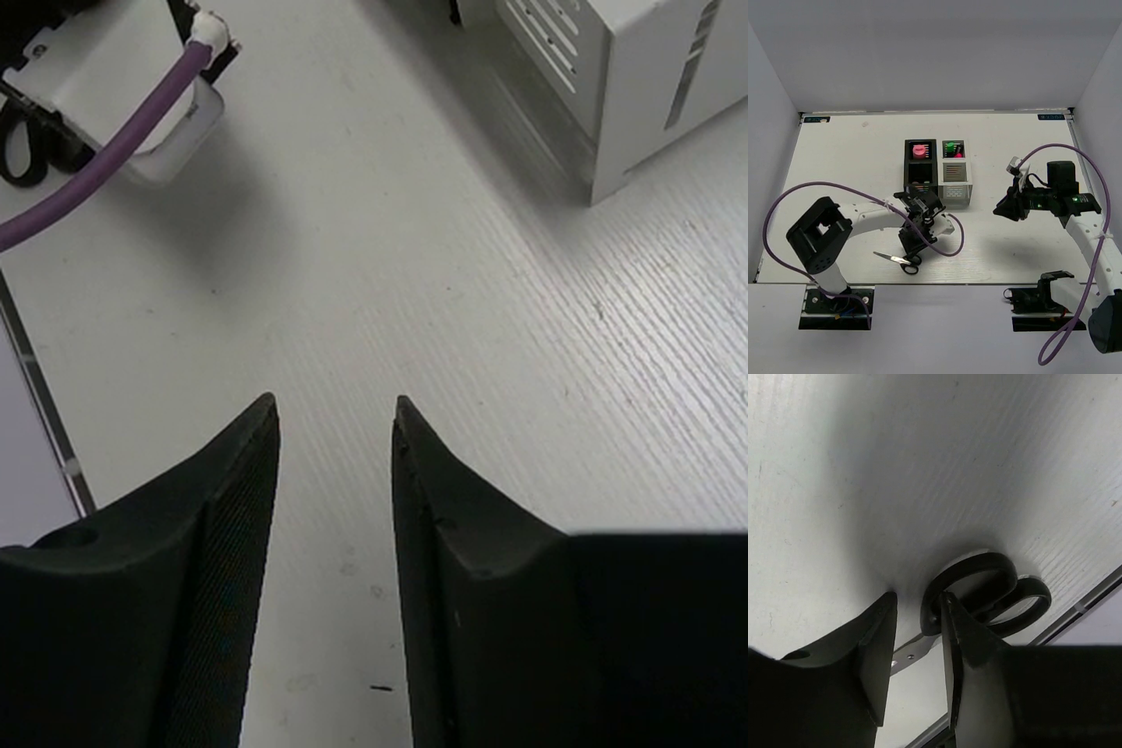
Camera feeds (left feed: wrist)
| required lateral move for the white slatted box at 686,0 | right |
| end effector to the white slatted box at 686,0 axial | 10.1 centimeters |
